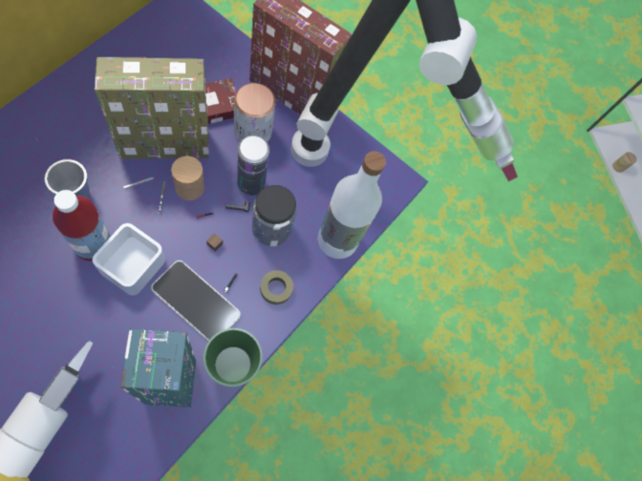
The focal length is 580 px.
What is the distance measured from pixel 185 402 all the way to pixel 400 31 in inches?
69.04

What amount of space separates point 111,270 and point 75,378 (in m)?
0.25

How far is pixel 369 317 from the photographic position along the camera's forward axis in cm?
176.5

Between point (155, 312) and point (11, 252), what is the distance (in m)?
0.27

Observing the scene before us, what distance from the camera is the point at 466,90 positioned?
757 millimetres

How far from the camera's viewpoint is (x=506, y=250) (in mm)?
1916

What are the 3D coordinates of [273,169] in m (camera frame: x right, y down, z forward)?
(-0.091, -0.137, 1.110)

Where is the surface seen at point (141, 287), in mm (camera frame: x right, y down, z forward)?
(-307, 81, 985)

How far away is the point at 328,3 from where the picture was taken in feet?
7.18

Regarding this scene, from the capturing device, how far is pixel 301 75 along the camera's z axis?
3.466 feet

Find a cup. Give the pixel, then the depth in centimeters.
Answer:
(232,357), 96.7 centimeters

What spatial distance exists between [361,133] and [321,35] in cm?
24.7

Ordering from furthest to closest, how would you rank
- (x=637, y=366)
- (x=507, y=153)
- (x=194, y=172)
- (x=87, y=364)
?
1. (x=637, y=366)
2. (x=194, y=172)
3. (x=87, y=364)
4. (x=507, y=153)

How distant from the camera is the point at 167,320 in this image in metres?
0.98

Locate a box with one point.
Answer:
(159,367)

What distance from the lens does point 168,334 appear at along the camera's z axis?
747mm

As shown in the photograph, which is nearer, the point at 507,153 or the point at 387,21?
the point at 387,21

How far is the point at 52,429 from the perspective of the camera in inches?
31.79

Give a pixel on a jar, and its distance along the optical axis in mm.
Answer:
[273,215], 951 mm

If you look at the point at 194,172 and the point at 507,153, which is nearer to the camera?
the point at 507,153
